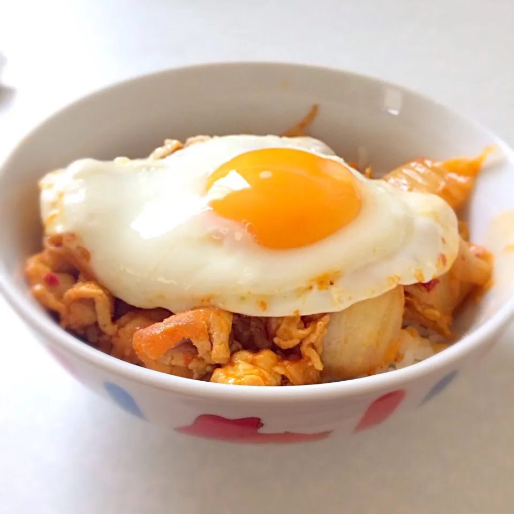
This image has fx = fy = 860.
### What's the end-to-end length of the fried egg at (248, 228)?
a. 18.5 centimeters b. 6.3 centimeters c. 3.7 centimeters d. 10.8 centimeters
d.

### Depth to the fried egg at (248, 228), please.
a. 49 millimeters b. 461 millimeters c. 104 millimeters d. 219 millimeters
d.

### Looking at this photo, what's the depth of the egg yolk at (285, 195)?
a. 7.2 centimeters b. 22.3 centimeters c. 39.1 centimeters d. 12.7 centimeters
b.

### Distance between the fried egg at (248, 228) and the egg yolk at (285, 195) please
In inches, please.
0.5 inches

